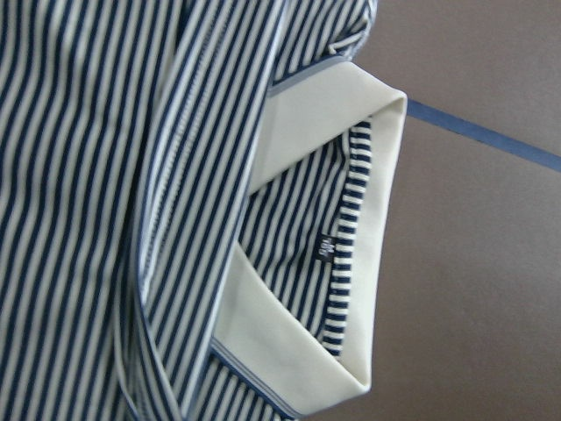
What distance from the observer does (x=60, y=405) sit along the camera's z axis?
0.185m

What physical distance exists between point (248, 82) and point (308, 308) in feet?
0.402

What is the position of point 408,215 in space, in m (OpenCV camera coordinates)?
(0.077, 0.004, 0.245)

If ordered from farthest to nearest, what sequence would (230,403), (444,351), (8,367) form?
(444,351), (230,403), (8,367)

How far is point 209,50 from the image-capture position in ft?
0.655

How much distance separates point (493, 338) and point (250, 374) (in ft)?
0.532

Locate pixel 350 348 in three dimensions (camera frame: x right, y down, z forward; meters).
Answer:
(0.038, 0.077, 0.222)

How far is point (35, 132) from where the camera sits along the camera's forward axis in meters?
0.179

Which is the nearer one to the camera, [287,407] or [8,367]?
[8,367]

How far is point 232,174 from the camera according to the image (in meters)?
0.197

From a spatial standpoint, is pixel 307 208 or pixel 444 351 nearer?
pixel 307 208

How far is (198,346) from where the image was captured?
0.194 meters

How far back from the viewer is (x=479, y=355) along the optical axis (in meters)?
0.258

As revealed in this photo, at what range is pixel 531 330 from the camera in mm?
270

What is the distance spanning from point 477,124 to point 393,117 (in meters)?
0.074

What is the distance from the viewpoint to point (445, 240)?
0.252m

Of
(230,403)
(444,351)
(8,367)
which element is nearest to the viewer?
(8,367)

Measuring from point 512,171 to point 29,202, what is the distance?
0.918ft

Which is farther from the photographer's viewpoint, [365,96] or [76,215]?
[365,96]

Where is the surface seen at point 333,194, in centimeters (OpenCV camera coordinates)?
(2.8, -0.8, 22.2)

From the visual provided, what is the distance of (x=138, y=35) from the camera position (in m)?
0.194

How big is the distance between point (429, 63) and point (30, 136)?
0.726 ft

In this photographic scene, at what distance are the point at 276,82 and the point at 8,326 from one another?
17.1cm
